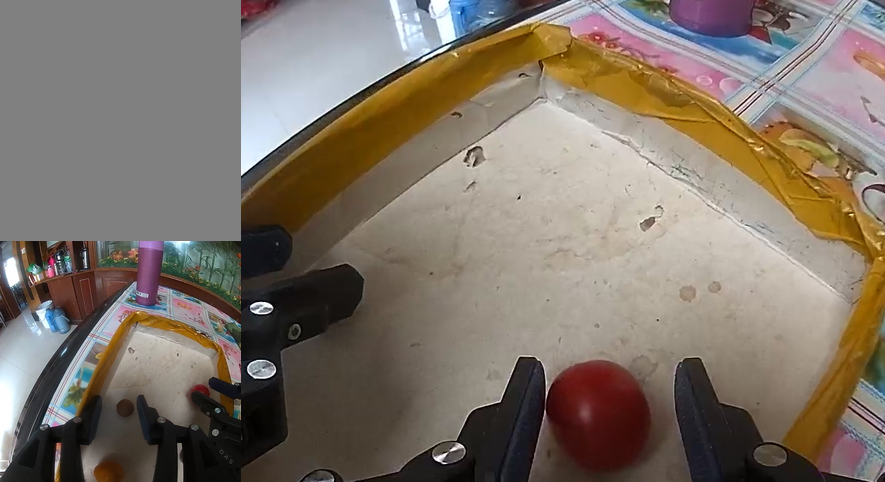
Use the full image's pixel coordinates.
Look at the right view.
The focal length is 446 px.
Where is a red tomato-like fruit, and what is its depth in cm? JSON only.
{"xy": [598, 414], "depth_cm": 11.3}
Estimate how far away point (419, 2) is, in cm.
191.6
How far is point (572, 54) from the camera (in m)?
0.18
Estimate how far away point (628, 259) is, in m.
0.17
